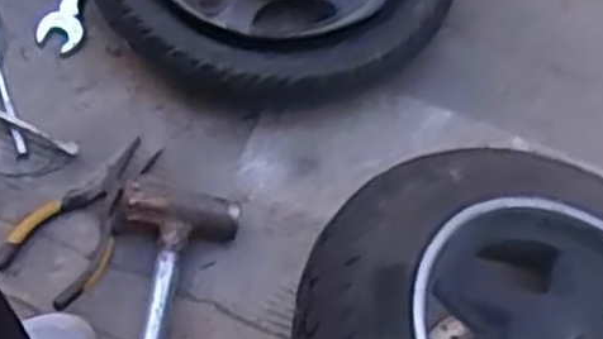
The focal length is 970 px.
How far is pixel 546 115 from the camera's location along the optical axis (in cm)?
94.6

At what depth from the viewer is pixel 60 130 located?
87.1cm

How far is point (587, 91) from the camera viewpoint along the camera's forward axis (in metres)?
0.964

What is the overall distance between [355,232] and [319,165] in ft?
0.766

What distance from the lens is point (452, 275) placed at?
27.00 inches

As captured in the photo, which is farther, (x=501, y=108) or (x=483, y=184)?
(x=501, y=108)

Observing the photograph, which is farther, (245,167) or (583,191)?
(245,167)

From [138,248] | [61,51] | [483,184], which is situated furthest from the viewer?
[61,51]

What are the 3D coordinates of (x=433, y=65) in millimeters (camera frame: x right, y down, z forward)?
(125, -99, 936)

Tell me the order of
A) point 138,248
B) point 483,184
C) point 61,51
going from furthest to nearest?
1. point 61,51
2. point 138,248
3. point 483,184

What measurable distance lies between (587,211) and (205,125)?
1.130 ft

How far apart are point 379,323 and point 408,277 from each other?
0.047 m

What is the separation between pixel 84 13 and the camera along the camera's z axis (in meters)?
0.918

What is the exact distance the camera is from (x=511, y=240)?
0.763 m

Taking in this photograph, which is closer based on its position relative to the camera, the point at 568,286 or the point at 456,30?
the point at 568,286

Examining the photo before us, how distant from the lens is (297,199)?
88.8 centimetres

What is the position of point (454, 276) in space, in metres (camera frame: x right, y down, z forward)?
(0.108, 0.076, 0.687)

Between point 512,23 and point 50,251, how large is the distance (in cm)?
50.4

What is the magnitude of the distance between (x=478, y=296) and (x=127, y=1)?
40.5 centimetres

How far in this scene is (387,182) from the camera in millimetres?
723

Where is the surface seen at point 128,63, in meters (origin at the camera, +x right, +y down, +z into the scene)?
(-0.158, -0.096, 0.881)

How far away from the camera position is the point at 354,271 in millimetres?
638

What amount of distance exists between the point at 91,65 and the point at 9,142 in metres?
0.106
